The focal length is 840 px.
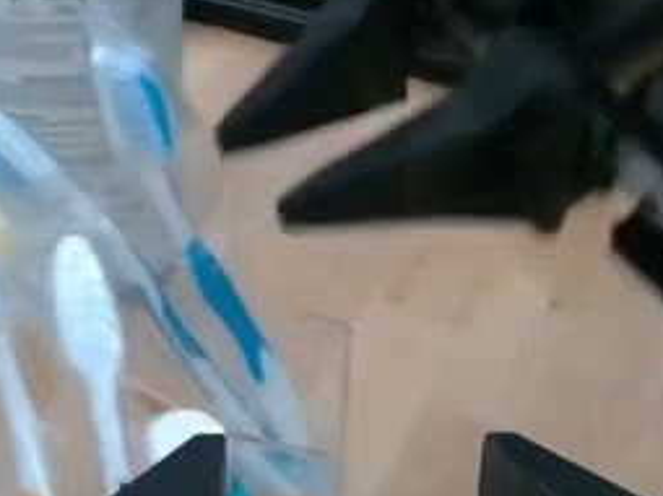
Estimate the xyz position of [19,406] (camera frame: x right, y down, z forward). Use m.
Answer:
(-0.064, 0.033, 0.167)

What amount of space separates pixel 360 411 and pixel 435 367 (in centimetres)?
4.6

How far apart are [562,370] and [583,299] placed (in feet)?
0.178

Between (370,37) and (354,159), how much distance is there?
0.054 metres

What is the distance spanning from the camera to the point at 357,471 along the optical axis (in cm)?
33.4

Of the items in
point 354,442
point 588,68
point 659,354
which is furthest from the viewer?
point 659,354

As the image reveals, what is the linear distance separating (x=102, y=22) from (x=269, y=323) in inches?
6.13

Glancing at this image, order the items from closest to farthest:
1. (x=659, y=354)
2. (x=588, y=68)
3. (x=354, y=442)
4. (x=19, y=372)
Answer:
(x=19, y=372) → (x=588, y=68) → (x=354, y=442) → (x=659, y=354)

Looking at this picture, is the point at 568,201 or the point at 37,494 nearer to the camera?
the point at 37,494

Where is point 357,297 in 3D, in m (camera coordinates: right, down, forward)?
(0.012, 0.025, 0.417)

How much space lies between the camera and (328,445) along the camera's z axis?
1.120 feet

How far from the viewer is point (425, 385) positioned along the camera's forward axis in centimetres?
37.4

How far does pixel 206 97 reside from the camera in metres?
0.561

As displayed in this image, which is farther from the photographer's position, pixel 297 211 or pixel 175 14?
pixel 175 14

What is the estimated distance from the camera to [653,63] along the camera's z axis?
9.14 inches

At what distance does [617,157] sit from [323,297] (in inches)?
8.45

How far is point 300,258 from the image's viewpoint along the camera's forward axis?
437 mm

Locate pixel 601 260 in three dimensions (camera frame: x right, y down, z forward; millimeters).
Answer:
(142, 8, 457)

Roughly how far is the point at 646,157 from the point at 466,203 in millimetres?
49

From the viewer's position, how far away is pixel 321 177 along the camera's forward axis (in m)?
0.222

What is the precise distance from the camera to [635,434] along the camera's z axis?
1.188 ft

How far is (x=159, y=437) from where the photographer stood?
207 millimetres
